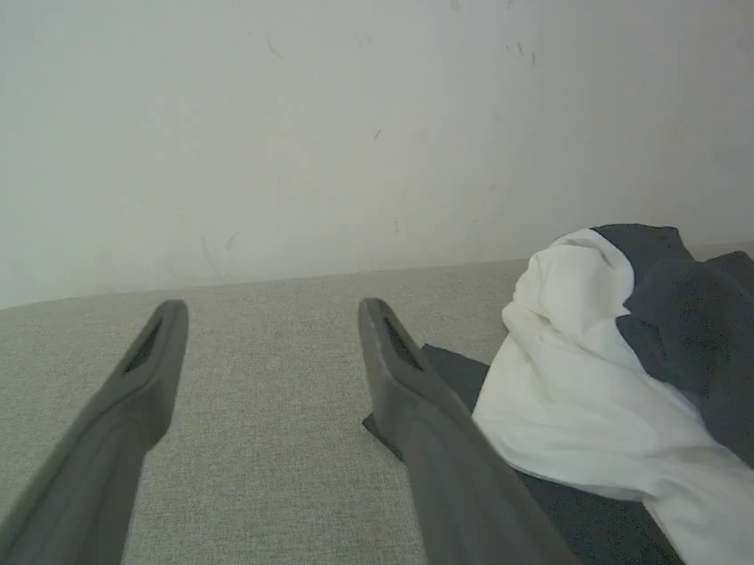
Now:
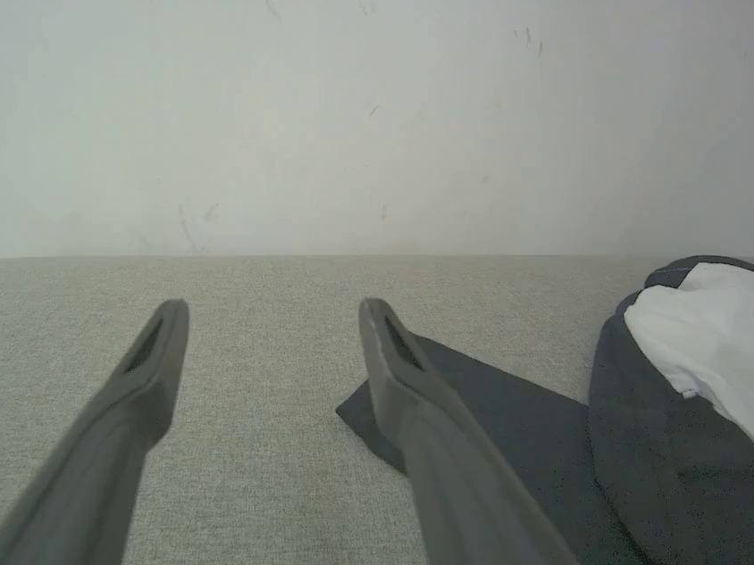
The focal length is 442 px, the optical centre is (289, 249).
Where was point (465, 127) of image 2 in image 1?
[468, 140]
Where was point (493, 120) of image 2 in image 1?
[494, 131]
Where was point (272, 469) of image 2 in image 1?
[309, 481]
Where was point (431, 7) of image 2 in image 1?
[424, 33]
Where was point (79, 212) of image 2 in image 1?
[110, 251]
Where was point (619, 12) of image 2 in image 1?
[606, 18]
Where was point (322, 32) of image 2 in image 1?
[323, 66]
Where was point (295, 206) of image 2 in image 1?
[311, 229]
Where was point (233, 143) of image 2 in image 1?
[248, 175]
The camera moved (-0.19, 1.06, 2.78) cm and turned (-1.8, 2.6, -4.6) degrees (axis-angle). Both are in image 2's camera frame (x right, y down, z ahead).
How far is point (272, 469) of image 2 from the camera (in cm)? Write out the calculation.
Match in image 1: (309, 481)
Lens distortion: small
Without the rotation = (309, 481) rotated by (1.8, -2.6, 4.6) degrees = (271, 464)
Shift in y = 464 - 469 = -5 px, too small to triangulate
Depth by eye ≈ 22.1 cm
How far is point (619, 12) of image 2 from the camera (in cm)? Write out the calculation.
Match in image 1: (606, 18)
Lens distortion: too large to triangulate
Depth by eye ≈ 46.3 cm
